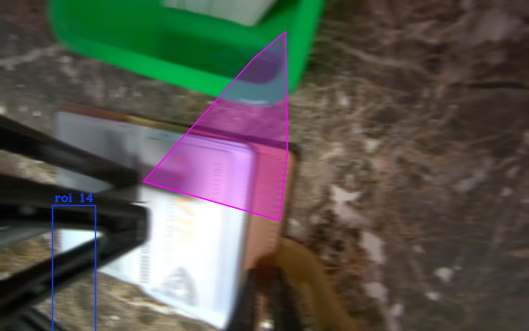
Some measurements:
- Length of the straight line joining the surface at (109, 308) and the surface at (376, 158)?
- 20.7 cm.
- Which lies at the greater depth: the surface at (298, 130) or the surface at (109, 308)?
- The surface at (109, 308).
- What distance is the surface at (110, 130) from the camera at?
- 10.8 cm.
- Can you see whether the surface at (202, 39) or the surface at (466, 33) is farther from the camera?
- The surface at (202, 39).
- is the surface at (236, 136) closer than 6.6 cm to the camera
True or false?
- False.
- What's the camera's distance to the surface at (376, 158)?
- 8.0 cm.
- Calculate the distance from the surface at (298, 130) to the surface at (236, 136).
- 3.1 cm.
